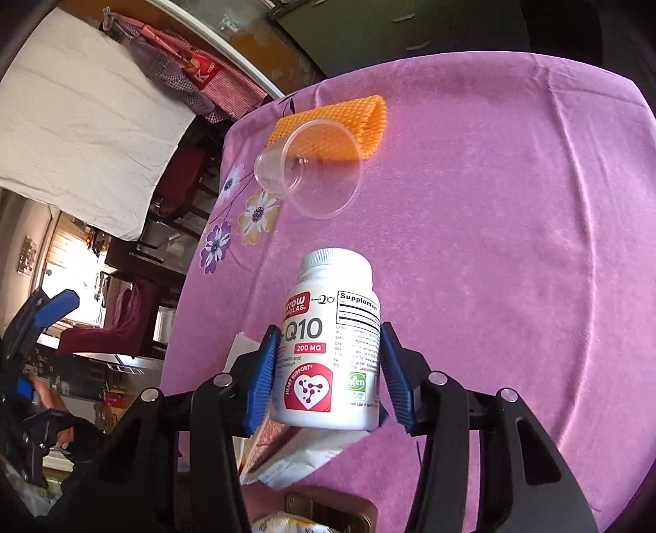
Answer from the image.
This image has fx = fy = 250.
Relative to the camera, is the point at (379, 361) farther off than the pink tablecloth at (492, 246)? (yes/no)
No
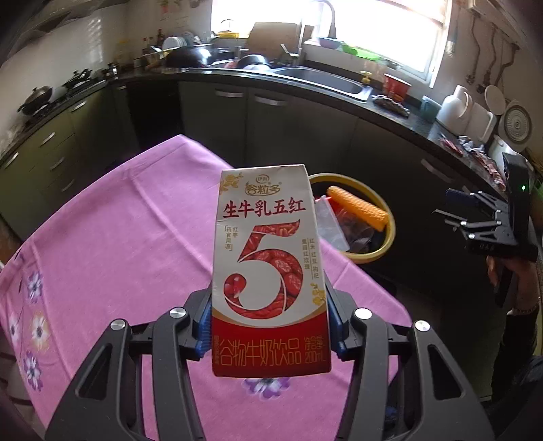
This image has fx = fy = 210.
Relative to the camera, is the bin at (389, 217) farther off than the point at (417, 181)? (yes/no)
No
